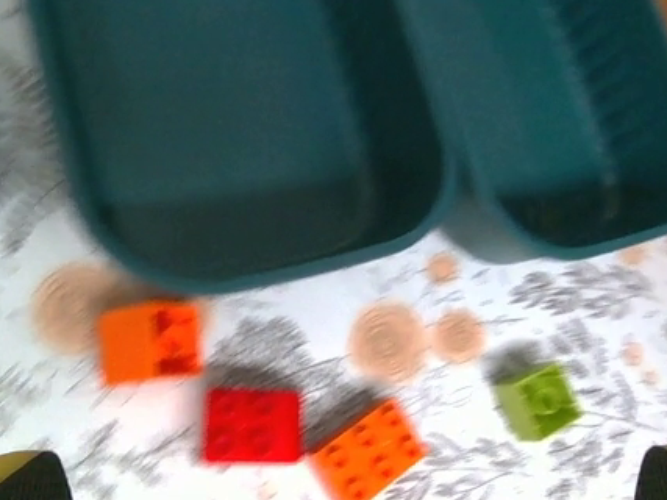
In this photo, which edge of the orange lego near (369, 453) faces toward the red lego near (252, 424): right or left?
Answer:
left
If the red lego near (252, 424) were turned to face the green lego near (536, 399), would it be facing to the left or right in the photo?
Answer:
right
